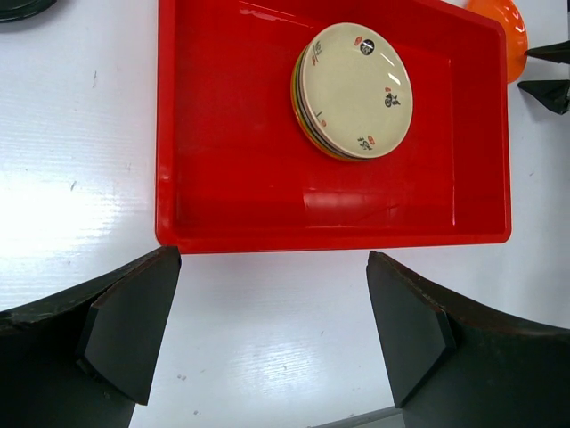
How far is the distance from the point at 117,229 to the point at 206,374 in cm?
17.1

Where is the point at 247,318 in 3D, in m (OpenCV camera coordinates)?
(-0.041, 0.110, 0.379)

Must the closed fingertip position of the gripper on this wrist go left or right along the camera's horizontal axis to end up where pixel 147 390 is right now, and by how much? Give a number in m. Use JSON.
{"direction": "left", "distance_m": 0.041}

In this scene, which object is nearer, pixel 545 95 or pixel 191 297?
pixel 191 297

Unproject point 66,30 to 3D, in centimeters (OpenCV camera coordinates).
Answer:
(-19.9, -16.9, 31.4)

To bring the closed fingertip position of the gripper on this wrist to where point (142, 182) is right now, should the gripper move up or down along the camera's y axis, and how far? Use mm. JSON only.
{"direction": "up", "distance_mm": 50}

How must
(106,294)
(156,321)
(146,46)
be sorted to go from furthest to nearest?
(146,46), (156,321), (106,294)

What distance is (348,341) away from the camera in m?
0.43

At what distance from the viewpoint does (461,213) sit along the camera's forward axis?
498mm

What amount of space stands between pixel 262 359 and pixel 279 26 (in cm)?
37.8

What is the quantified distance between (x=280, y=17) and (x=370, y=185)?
22.6 cm

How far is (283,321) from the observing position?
1.301ft

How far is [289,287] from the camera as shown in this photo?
1.315 ft

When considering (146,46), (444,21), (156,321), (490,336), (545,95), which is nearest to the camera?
(490,336)

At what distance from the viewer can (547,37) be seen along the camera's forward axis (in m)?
0.63

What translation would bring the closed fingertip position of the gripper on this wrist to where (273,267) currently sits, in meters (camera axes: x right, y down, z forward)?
(-0.006, 0.039, 0.244)

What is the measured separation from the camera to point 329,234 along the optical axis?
36.8 centimetres

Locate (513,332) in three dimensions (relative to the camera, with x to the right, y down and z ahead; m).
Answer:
(0.042, 0.021, 0.063)

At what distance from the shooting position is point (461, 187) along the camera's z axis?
0.50m

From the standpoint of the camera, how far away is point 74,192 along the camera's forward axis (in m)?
0.31

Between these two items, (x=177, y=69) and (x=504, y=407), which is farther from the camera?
(x=177, y=69)

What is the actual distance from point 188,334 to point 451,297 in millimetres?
312

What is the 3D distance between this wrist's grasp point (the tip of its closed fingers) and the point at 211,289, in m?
0.23

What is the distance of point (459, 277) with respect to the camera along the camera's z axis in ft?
1.70

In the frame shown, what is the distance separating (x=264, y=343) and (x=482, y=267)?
367mm

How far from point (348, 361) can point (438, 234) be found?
18.9 centimetres

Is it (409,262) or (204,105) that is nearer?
(204,105)
